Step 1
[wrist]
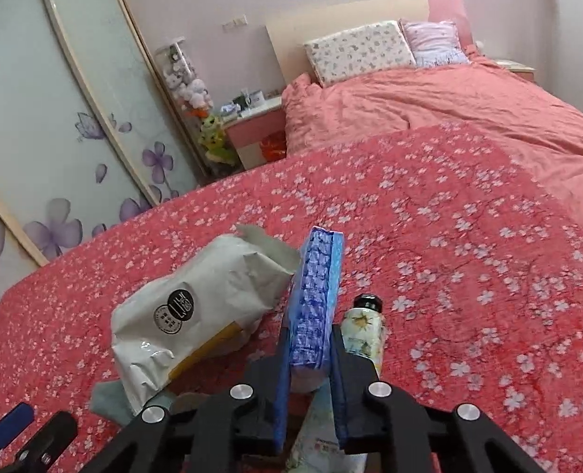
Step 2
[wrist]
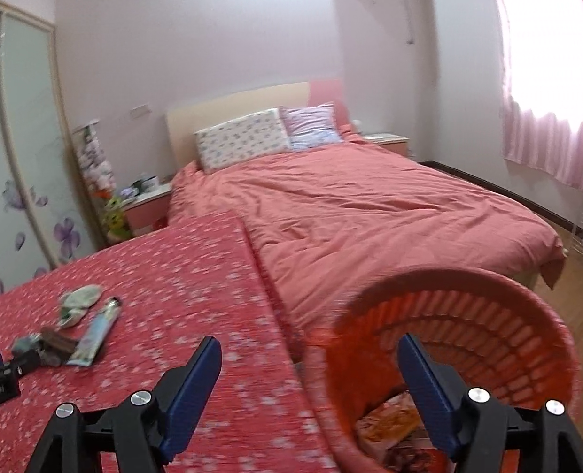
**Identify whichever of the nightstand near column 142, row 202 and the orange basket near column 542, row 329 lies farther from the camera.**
The nightstand

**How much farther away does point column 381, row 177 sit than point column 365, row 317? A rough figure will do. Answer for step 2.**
About 108 centimeters

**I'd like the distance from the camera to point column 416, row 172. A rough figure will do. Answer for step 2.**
About 141 centimeters

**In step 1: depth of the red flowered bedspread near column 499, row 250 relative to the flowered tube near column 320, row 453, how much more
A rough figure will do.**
About 7 centimeters

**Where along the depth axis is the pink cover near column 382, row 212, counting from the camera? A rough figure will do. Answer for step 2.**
About 105 centimeters

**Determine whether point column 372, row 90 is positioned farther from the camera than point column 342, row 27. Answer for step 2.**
Yes

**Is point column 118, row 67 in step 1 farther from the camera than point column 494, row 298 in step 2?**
Yes

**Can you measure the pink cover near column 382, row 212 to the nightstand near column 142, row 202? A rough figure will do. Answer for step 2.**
About 167 centimeters

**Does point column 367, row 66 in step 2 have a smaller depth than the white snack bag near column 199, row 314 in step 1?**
No

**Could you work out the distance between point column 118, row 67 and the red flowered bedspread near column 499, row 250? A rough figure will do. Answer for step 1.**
About 206 centimeters

